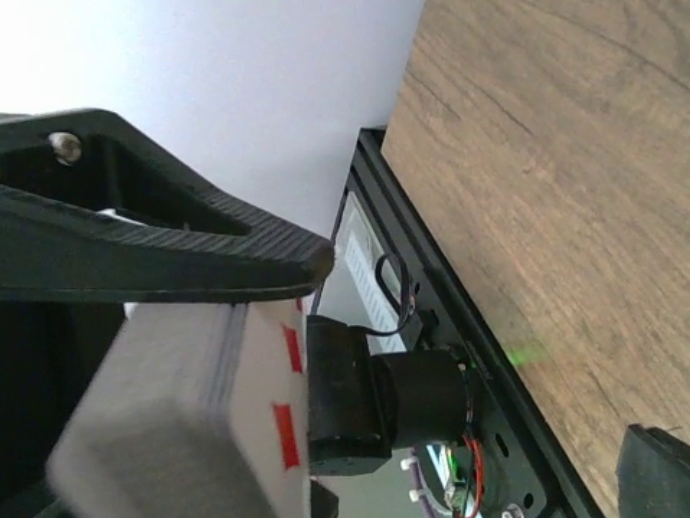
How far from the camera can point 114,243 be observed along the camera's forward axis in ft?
0.301

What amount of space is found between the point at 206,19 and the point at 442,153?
232 mm

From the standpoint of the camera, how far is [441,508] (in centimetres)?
40.6

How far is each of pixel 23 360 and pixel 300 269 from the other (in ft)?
0.263

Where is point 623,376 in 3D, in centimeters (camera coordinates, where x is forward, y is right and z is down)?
(26.0, 13.3, 5.6)

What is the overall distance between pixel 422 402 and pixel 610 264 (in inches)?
5.57

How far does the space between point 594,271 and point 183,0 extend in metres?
0.386

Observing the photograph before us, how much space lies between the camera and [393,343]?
490 millimetres

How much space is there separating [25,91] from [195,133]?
14.0cm

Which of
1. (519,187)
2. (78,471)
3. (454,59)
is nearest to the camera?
(78,471)

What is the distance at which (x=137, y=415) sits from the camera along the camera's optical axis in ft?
0.206

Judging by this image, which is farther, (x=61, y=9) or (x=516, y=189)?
(x=61, y=9)

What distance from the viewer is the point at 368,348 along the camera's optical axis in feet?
1.176

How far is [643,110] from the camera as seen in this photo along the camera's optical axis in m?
0.249

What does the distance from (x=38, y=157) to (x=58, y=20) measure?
411 mm

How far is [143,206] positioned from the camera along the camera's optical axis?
0.419 ft

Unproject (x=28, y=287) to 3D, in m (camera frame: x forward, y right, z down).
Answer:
(0.093, -0.050, 0.004)

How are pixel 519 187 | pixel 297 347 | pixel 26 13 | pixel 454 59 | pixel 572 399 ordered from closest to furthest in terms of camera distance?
pixel 297 347, pixel 572 399, pixel 519 187, pixel 454 59, pixel 26 13

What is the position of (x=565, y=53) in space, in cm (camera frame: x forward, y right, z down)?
(29.8, 12.1, -11.2)

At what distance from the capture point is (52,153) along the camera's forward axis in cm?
11.7

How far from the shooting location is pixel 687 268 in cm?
22.7

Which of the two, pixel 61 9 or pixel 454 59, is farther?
pixel 61 9

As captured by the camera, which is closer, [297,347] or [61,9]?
[297,347]
